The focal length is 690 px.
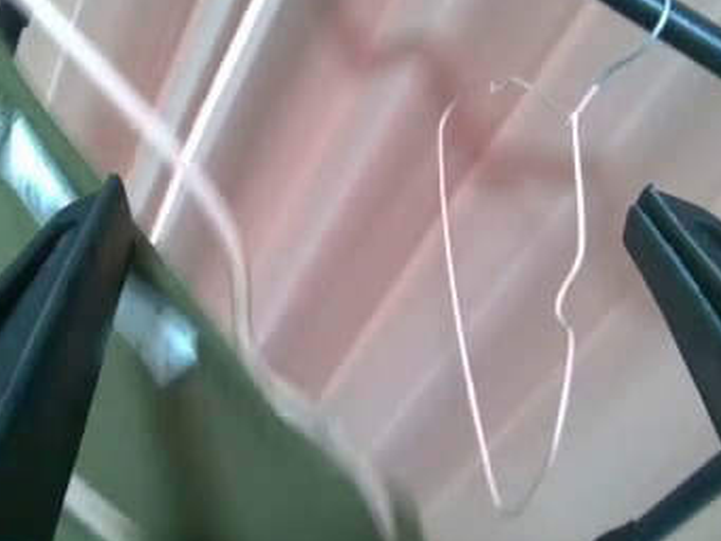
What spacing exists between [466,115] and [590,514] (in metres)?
0.452

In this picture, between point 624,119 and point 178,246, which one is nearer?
point 624,119

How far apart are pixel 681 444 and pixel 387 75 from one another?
456 mm

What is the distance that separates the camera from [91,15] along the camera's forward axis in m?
0.733

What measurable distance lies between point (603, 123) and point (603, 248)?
0.380ft

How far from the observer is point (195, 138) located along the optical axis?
0.755 meters

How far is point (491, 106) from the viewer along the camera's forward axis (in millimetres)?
615

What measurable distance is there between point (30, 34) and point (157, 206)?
27.7 centimetres

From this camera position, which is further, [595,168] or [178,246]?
[178,246]

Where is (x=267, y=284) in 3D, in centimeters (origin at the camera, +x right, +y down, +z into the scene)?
(-10.9, 1.6, 80.1)

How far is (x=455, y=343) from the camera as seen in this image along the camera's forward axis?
74.2 cm

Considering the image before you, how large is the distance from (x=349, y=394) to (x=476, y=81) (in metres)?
0.402

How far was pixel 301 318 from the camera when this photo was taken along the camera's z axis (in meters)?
0.803

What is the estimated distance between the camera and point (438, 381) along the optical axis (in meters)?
0.771

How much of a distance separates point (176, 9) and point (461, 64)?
302 millimetres

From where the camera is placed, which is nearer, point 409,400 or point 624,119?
point 624,119

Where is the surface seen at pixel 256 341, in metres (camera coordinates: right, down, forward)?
(-0.127, 0.086, 0.845)

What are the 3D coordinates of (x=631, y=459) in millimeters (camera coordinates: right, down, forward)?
(273, 190, 713)

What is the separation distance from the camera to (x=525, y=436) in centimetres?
74.9

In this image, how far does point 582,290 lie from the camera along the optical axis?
660mm

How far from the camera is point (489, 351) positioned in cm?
72.9
